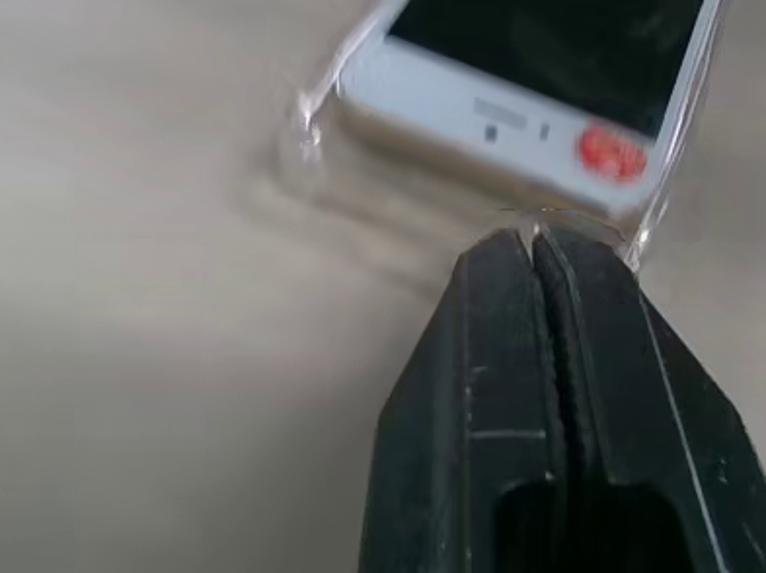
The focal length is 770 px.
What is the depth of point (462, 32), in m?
0.13
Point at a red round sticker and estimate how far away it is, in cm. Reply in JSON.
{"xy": [611, 156], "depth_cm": 12.0}
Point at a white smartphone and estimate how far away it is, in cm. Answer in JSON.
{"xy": [515, 82], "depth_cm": 12.6}
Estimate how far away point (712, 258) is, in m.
0.12
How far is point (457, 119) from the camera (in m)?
0.12
